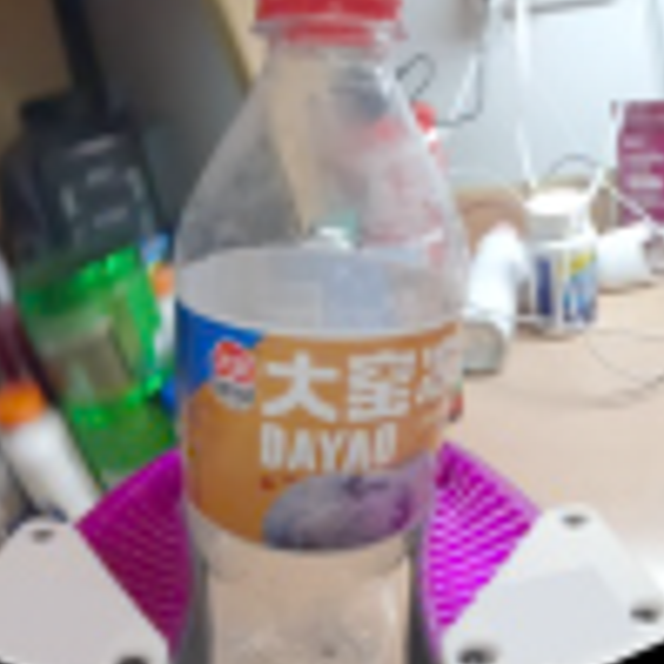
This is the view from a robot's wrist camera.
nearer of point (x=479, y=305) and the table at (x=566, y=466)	The table at (x=566, y=466)
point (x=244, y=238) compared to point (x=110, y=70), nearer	Point (x=244, y=238)
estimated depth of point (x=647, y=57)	22.6 inches
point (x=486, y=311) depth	17.5 inches
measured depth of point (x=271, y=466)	3.7 inches
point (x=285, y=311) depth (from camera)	3.3 inches
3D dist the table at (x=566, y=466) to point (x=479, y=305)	6.1 inches
